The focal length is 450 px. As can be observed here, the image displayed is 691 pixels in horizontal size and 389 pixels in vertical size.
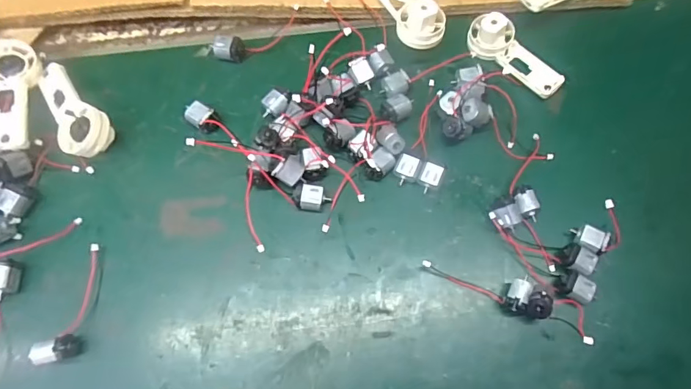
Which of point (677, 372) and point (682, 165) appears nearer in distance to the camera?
point (677, 372)

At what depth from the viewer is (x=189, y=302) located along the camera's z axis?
1.116 feet

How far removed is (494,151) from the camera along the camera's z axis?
366 millimetres

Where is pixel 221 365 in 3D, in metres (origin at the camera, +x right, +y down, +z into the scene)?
(-0.087, 0.122, 0.322)

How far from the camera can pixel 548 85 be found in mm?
370

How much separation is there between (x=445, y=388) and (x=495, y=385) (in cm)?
3.6

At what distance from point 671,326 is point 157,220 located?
0.40 m

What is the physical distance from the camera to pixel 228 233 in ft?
1.17

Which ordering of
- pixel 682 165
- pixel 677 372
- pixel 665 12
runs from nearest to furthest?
pixel 677 372 < pixel 682 165 < pixel 665 12

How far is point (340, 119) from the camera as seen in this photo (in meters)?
0.36

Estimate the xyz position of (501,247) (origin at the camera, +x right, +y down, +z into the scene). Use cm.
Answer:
(12.2, 4.2, 34.0)

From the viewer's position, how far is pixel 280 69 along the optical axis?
0.41 metres

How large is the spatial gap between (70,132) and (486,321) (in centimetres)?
34.9

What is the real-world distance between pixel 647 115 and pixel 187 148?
0.39 m

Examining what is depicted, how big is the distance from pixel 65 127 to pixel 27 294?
0.13m

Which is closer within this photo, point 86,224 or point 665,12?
point 86,224

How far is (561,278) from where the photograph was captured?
31.9 cm

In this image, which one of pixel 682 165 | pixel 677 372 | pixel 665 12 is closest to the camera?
pixel 677 372

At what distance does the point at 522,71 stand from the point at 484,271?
18.1 cm

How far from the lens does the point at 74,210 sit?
36.6cm

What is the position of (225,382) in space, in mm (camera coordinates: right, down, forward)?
(-84, 133, 317)

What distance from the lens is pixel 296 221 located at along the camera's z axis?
14.00 inches

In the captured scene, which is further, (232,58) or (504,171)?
(232,58)
